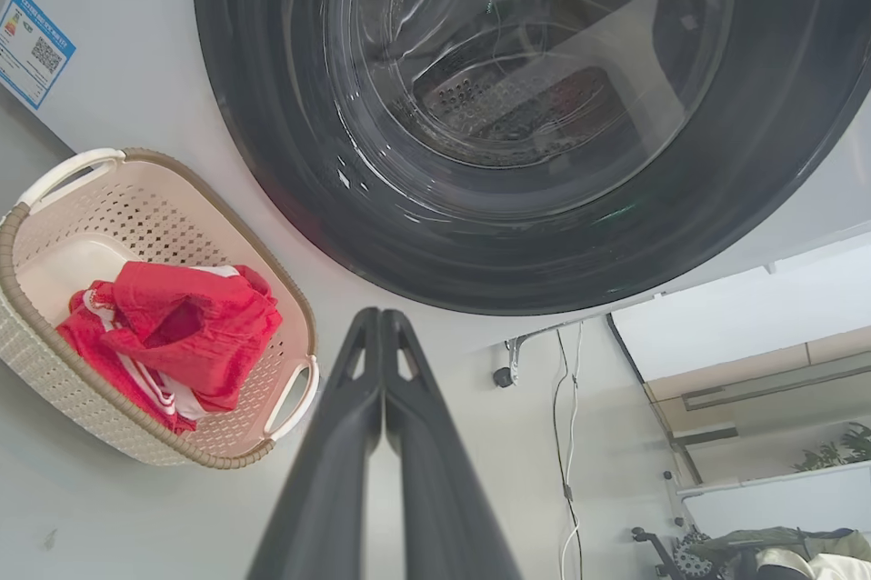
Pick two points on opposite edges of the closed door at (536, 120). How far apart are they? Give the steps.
Physical size: about 48.0 cm
Endpoints: (225, 120), (851, 120)
Apparent size = 851 - 225 = 626 px
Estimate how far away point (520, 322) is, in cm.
50.5
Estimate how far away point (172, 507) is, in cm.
47.9
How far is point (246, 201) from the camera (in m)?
0.482
